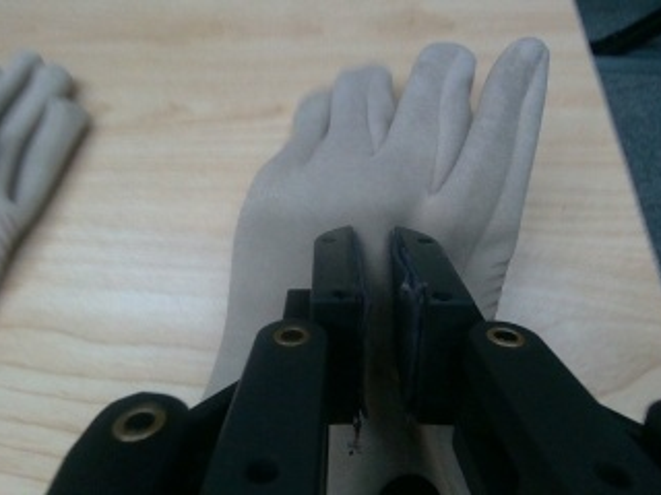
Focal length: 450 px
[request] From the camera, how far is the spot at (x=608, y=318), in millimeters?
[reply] Close to 143mm.
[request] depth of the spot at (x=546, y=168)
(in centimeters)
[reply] Maybe 18cm.
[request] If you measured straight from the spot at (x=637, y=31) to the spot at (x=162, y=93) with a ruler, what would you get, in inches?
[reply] Looks like 49in.
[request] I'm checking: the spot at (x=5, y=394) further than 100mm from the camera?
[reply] Yes
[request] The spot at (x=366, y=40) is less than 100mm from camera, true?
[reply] No
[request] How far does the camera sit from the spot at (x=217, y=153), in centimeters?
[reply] Around 19cm.
